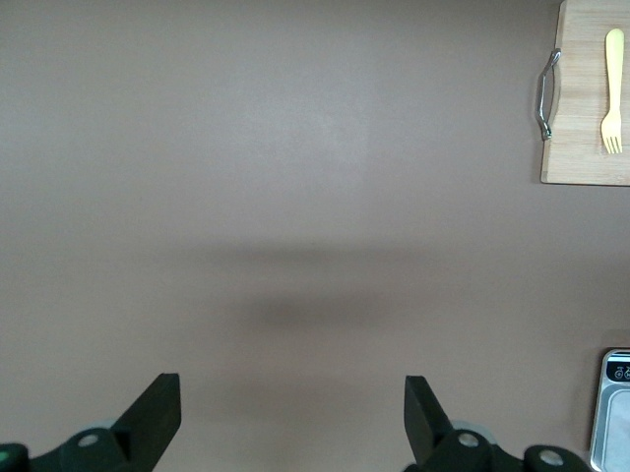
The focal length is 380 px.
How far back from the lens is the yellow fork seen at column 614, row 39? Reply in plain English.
Roughly 499 millimetres.

